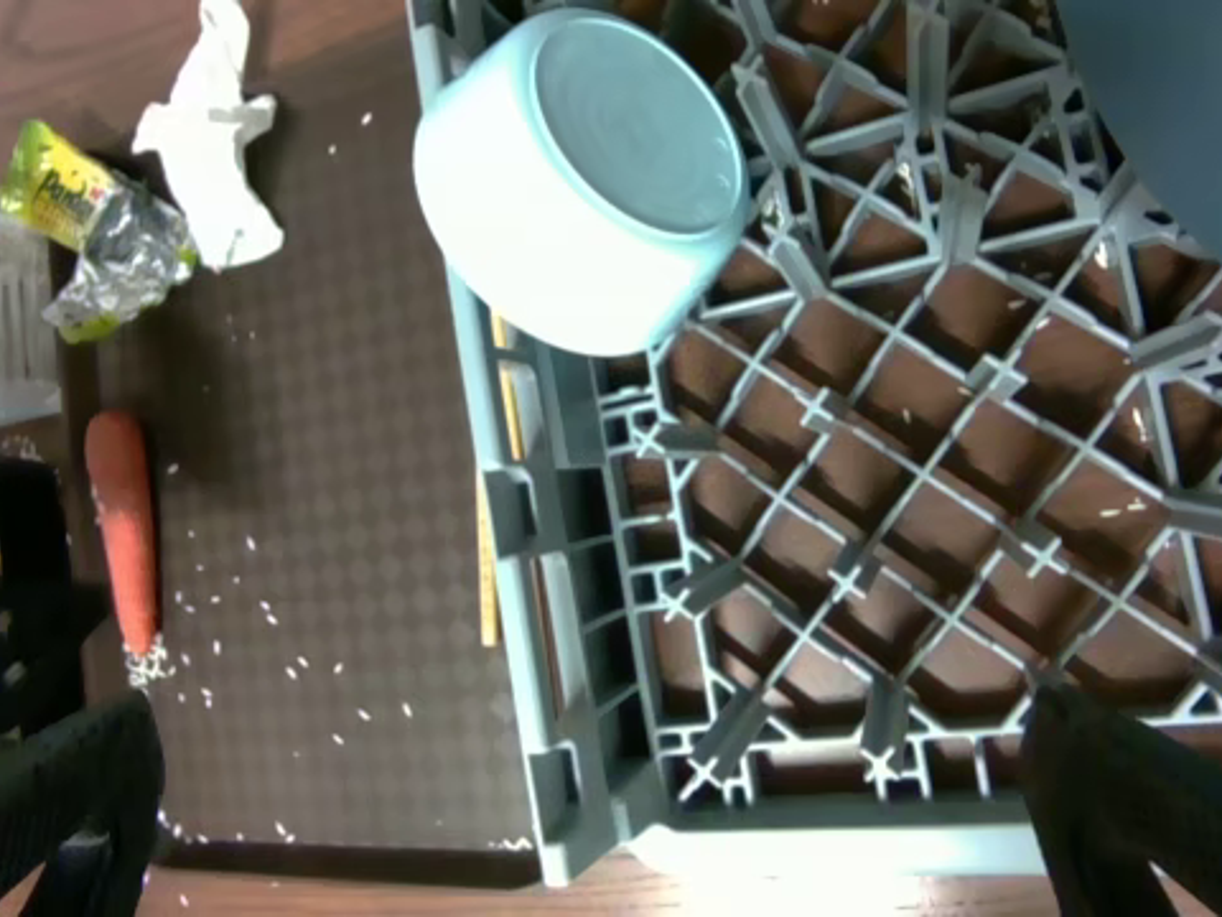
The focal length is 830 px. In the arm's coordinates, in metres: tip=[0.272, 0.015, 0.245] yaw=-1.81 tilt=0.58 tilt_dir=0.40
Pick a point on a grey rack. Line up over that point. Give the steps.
Grey rack: at (645, 773)
Going straight down, the gripper lands at: (829, 562)
Gap right in the picture: about -0.070 m
Gap up in the picture: about -0.087 m
Picture right, in the arm's axes = (cos(yaw), sin(yaw)) = (cos(-1.81), sin(-1.81)) = (-0.237, -0.972)
Picture up, in the arm's axes = (-sin(yaw), cos(yaw)) = (0.972, -0.237)
Move = gap right * picture right + gap up * picture up = -0.070 * (-0.237, -0.972) + (-0.087) * (0.972, -0.237) = (-0.068, 0.089) m
Goal = tip + move = (0.272, 0.015) + (-0.068, 0.089) = (0.204, 0.104) m
Length of the move = sqrt((-0.068)^2 + 0.089^2) = 0.112 m
Lined up before moving (within 0.02 m)? 0.112 >= 0.02, so no
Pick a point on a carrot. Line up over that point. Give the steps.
Carrot: at (118, 469)
Going straight down, the gripper lands at: (829, 562)
Gap right in the picture: about -0.375 m
Gap up in the picture: about 0.033 m
Picture right, in the arm's axes = (cos(yaw), sin(yaw)) = (cos(-1.81), sin(-1.81)) = (-0.237, -0.972)
Picture up, in the arm's axes = (-sin(yaw), cos(yaw)) = (0.972, -0.237)
Move = gap right * picture right + gap up * picture up = -0.375 * (-0.237, -0.972) + 0.033 * (0.972, -0.237) = (0.121, 0.357) m
Goal = tip + move = (0.272, 0.015) + (0.121, 0.357) = (0.393, 0.372) m
Length of the move = sqrt(0.121^2 + 0.357^2) = 0.377 m
Lined up before moving (within 0.02 m)? 0.377 >= 0.02, so no
